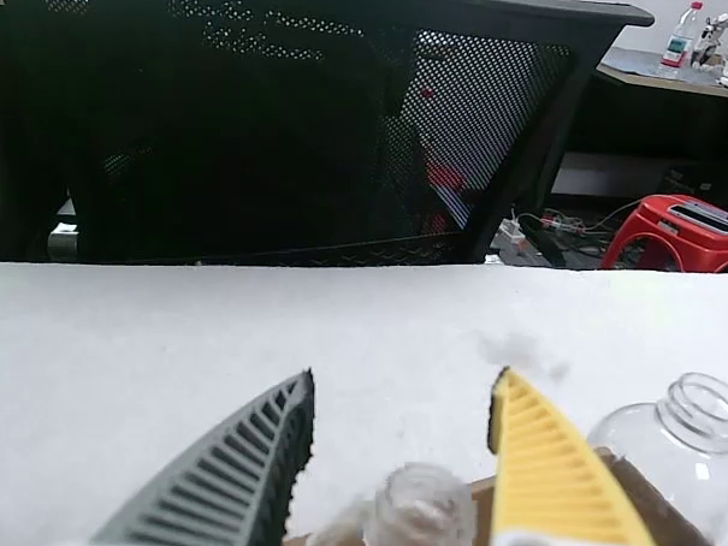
Q1. Could you check which is nearer to the camera, the spot at 462,208 or the spot at 610,334?
a: the spot at 610,334 b: the spot at 462,208
A1. a

Q2. how about the spot at 560,373, is it farther than 70 cm from the camera
a: Yes b: No
A2. b

Q3. From the camera, how far is the spot at 561,95?
a: 46.0 cm b: 21.3 cm
A3. a

Q4. Is the spot at 557,183 nearer to the camera than the spot at 82,221, or the other way round?
a: the spot at 82,221 b: the spot at 557,183
A4. a

Q5. Tell me the distance from the viewpoint to the spot at 70,70.
a: 19.8 cm b: 9.6 cm c: 84.6 cm d: 40.9 cm
A5. d

